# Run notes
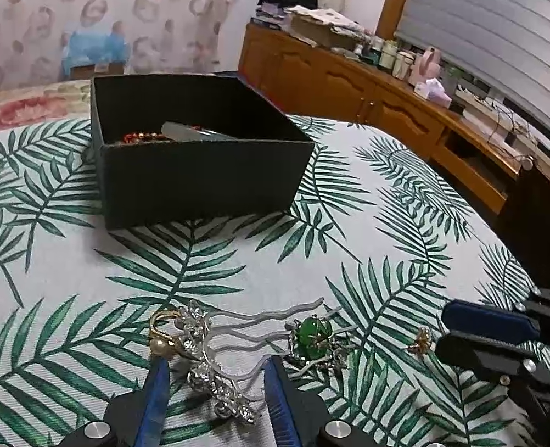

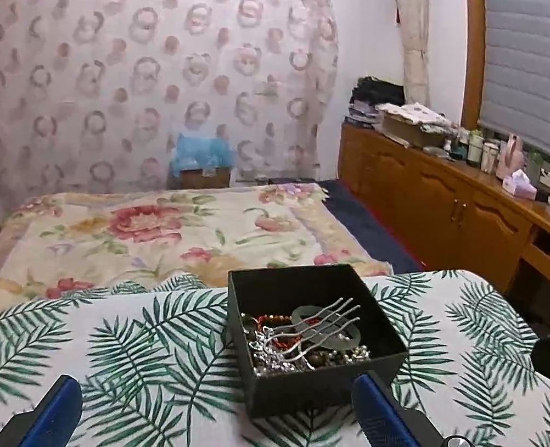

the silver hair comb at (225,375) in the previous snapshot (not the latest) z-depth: 129mm
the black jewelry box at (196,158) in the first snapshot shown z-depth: 175mm
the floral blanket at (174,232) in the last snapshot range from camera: 1091mm
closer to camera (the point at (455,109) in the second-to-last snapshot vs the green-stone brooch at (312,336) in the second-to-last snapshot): the green-stone brooch at (312,336) in the second-to-last snapshot
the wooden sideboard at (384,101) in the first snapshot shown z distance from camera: 1391mm
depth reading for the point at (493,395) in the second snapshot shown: 262mm
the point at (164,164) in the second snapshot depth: 2024mm
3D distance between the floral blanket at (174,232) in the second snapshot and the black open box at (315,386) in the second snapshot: 945mm
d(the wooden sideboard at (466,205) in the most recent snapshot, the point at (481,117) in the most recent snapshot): 747mm
